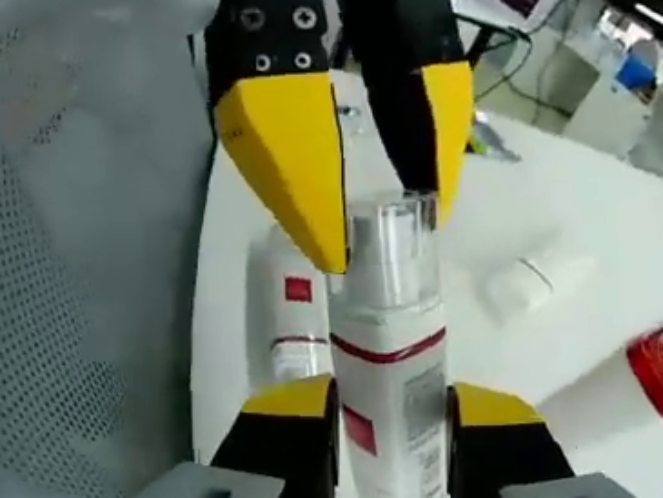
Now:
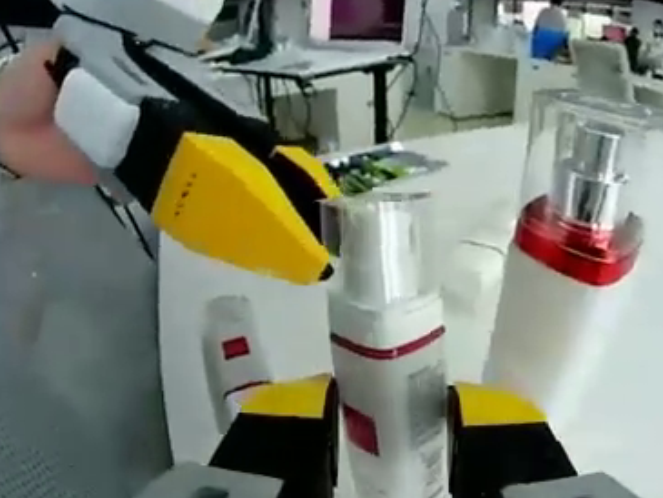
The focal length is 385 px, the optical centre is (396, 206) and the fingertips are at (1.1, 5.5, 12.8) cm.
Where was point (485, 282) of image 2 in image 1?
[529, 312]
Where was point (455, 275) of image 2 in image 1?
[505, 293]
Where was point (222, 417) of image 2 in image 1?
[263, 367]
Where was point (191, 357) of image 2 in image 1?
[232, 285]
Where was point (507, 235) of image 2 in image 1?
[557, 272]
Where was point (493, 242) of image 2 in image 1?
[545, 273]
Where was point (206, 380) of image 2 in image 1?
[244, 322]
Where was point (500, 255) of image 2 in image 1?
[548, 289]
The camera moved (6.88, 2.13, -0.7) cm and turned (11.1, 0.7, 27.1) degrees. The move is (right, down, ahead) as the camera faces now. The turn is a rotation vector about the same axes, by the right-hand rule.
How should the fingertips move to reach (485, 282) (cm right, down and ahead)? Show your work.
In image 1: (529, 312)
Lens distortion: too large to triangulate
Depth ≈ 25.7 cm
Right of the camera ≈ 6.2 cm
Down from the camera ≈ 5.2 cm
From the fingertips = (right, down, depth) - fingertips = (6.2, 5.2, 25.7) - (1.1, 5.5, 12.8) = (5.1, -0.3, 12.9) cm
Between the fingers? no
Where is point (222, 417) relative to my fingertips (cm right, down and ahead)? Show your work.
In image 1: (263, 367)
Lens distortion: too large to triangulate
Depth ≈ 16.7 cm
Right of the camera ≈ -9.2 cm
Down from the camera ≈ 11.2 cm
From the fingertips = (right, down, depth) - fingertips = (-9.2, 11.2, 16.7) - (1.1, 5.5, 12.8) = (-10.3, 5.7, 3.9) cm
Between the fingers? no
